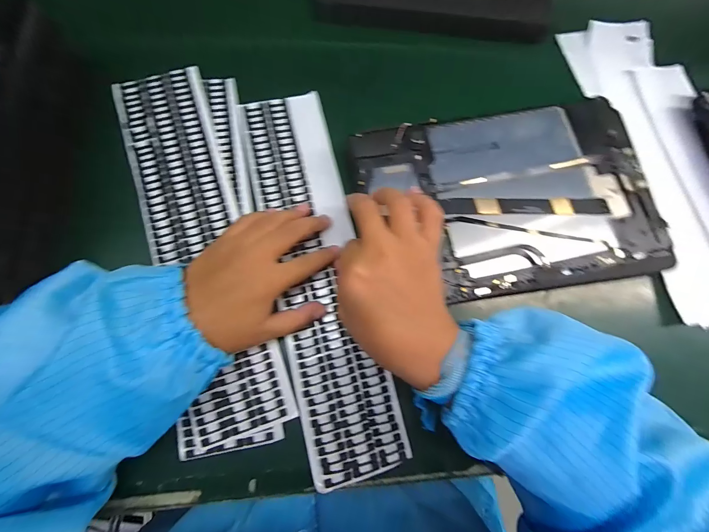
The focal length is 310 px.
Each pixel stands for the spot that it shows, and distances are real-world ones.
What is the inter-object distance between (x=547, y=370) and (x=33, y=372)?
26.4 centimetres

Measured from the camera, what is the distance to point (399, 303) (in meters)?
0.184

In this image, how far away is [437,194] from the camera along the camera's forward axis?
0.812 ft

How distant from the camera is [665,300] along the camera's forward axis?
10.40 inches

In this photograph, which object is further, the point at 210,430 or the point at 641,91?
the point at 641,91

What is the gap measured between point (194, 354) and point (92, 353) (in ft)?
0.158

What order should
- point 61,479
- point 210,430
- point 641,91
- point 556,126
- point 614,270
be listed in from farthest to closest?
point 641,91 → point 556,126 → point 614,270 → point 210,430 → point 61,479

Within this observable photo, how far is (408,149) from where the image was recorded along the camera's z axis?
0.253 metres

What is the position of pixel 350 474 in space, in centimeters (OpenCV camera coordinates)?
(-0.3, 14.9, 22.1)

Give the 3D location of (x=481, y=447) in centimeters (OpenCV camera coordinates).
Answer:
(6.9, 9.8, 16.8)

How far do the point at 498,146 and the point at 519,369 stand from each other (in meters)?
0.188

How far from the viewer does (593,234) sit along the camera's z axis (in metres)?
0.250

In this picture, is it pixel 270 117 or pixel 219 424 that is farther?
pixel 270 117

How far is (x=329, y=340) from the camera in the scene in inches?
9.51

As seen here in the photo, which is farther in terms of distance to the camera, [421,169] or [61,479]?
[421,169]

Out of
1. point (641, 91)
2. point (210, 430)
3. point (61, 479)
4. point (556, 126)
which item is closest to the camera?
point (61, 479)

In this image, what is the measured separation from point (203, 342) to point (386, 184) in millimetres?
172

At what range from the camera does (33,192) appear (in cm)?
22.7

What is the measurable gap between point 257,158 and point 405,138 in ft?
0.424

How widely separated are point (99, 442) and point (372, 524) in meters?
0.188

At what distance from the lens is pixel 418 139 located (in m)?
0.255

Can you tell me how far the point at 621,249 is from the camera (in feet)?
0.805

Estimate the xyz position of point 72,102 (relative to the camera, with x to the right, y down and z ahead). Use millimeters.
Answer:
(-253, -147, 276)
